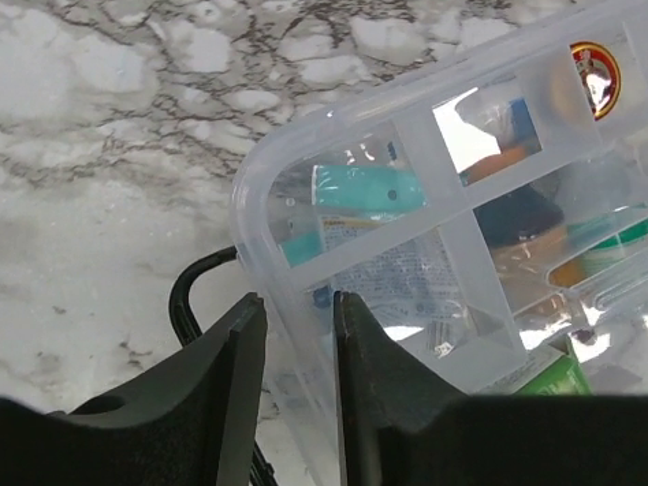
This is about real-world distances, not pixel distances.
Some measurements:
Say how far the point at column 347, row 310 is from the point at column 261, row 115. About 0.159 meters
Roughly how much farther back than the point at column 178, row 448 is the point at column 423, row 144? About 0.093 meters
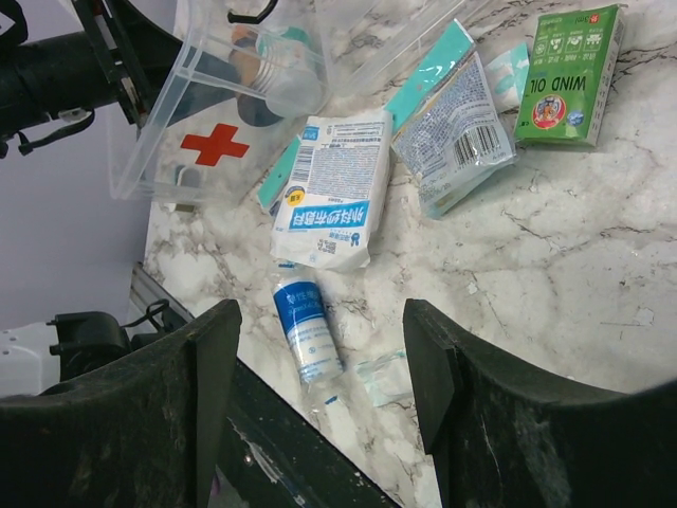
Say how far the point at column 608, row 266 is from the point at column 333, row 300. About 0.192 meters
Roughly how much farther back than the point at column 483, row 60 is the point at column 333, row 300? About 0.090 meters
